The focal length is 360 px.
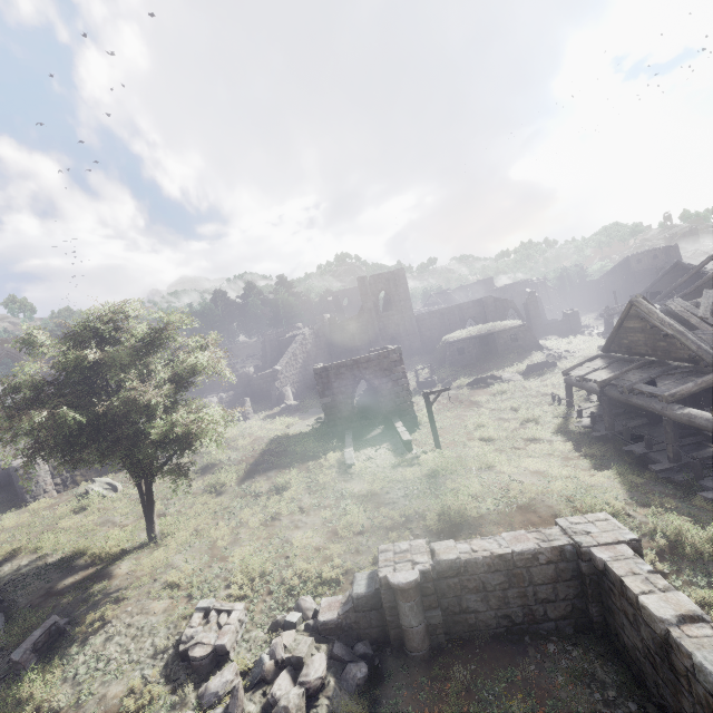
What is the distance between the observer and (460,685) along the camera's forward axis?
297 inches

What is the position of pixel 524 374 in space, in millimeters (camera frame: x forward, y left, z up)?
(30766, -14469, -1586)

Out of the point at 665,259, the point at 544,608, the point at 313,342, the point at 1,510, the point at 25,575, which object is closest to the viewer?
the point at 544,608

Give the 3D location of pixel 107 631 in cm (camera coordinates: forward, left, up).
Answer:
(1039, 726, -800)

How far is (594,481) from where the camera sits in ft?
44.7

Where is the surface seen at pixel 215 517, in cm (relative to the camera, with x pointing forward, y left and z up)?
(1622, 641, -732)

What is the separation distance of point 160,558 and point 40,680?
439 cm

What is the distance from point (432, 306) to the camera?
76562mm

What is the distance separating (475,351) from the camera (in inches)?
1438

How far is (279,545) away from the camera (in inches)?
533

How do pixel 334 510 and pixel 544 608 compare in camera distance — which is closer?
pixel 544 608

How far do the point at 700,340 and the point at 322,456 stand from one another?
18002 millimetres

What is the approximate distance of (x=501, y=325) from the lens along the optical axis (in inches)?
1449

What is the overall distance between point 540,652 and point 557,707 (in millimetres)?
1176

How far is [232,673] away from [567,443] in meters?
17.2

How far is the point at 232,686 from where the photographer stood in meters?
8.08

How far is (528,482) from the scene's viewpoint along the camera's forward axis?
562 inches

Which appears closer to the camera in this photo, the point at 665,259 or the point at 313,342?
the point at 313,342

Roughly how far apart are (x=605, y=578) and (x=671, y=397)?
32.1ft

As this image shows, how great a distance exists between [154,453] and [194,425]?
1712mm

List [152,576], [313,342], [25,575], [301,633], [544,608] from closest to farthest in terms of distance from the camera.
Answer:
[544,608], [301,633], [152,576], [25,575], [313,342]

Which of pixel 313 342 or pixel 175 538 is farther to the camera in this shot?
pixel 313 342

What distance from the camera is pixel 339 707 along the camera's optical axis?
24.2 feet
